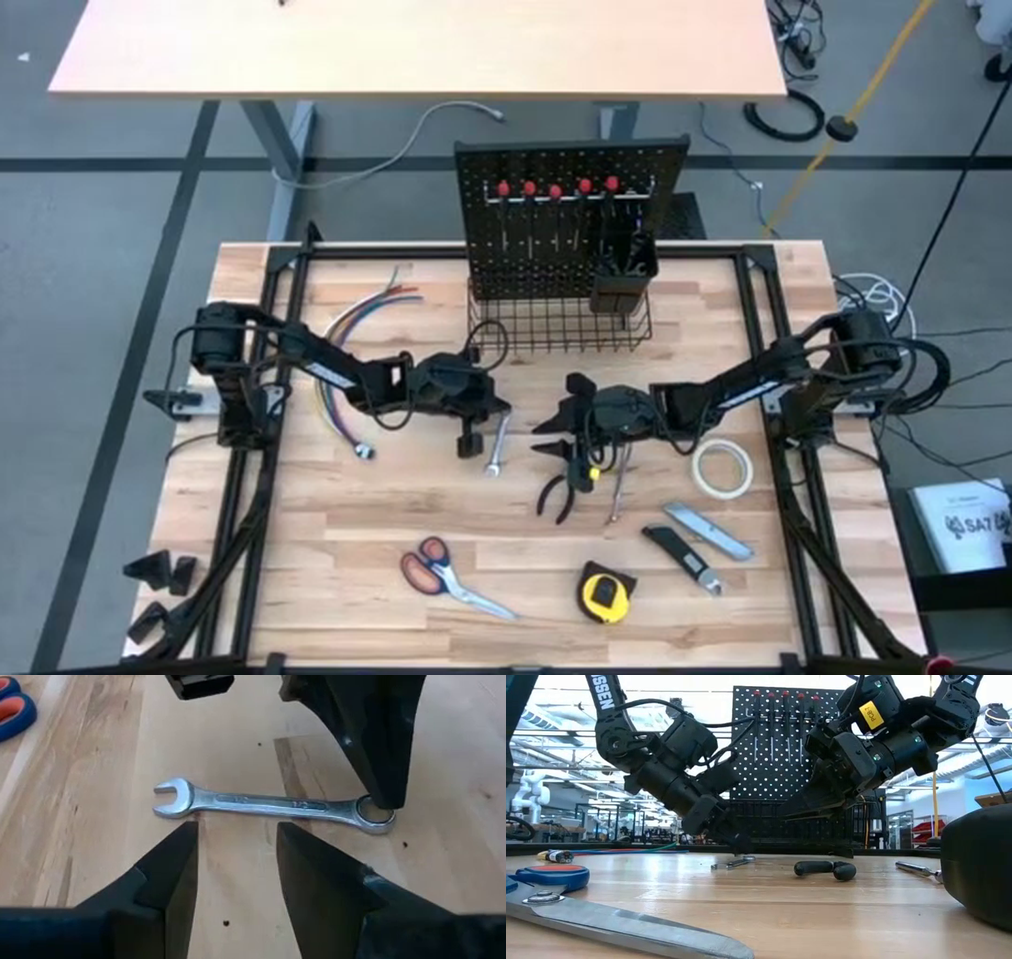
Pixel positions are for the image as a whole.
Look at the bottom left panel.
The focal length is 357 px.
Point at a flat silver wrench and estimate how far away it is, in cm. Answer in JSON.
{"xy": [271, 803], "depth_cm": 19.6}
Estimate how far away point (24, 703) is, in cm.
26.9
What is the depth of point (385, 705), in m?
0.157
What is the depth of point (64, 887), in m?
0.180
